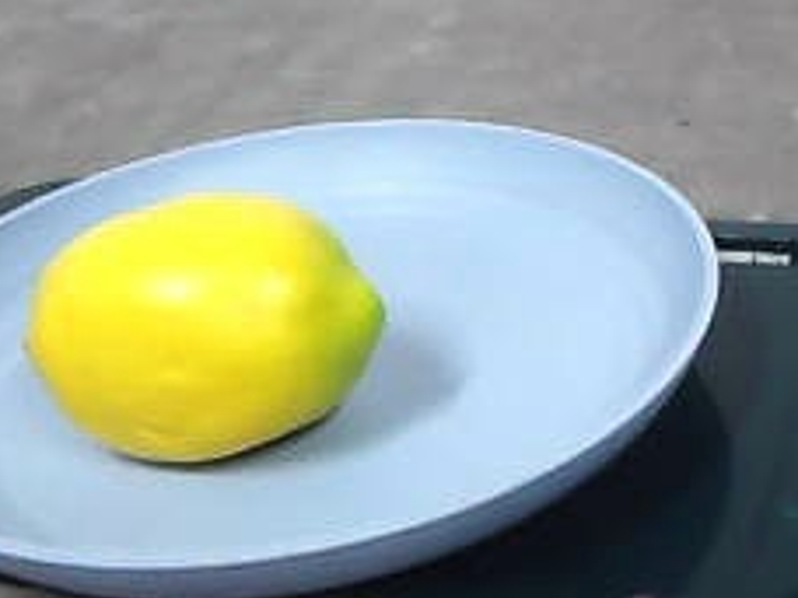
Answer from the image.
The estimated width of the lemon at (208, 323) is 7.0 centimeters.
